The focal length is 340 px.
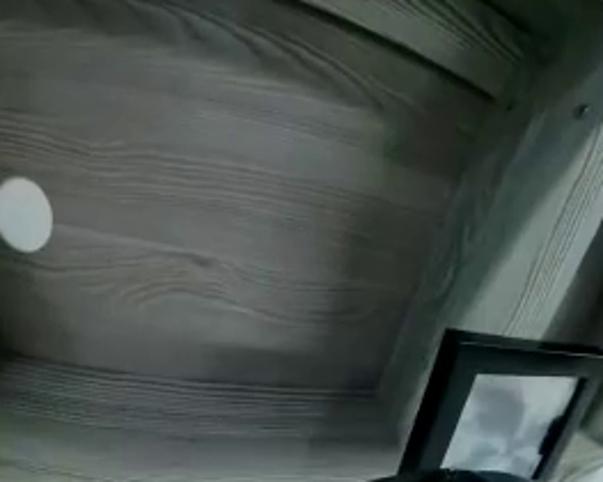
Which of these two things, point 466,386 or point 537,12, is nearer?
point 466,386

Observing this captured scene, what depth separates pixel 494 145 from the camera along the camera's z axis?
21.2cm

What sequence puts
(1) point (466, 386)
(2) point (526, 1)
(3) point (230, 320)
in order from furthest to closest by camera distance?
1. (3) point (230, 320)
2. (2) point (526, 1)
3. (1) point (466, 386)

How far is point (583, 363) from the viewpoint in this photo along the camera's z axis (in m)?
0.14

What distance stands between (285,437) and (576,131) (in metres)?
0.28

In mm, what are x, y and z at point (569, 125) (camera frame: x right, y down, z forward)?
(133, -69, 143)

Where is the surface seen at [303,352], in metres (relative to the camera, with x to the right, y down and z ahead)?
(-0.001, 0.091, 0.289)

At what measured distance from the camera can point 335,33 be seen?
0.709 ft

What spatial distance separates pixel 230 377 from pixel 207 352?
0.097 ft

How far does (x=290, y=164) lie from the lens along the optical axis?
0.800 feet

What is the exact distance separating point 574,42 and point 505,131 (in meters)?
0.07

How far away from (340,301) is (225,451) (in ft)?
0.46

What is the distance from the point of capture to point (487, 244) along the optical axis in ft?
0.63

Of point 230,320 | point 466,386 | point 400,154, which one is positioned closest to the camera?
point 466,386

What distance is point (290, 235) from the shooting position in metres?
0.26

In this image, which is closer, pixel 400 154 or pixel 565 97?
pixel 565 97

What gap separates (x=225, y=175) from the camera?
0.800 ft

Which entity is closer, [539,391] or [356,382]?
[539,391]

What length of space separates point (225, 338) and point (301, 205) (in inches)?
4.66

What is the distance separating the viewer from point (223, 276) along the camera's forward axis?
26.5 centimetres

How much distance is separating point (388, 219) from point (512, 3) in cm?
17.5

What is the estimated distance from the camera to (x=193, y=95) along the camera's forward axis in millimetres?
226

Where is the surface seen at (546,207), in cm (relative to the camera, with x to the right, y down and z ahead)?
(12.3, -2.2, 14.8)
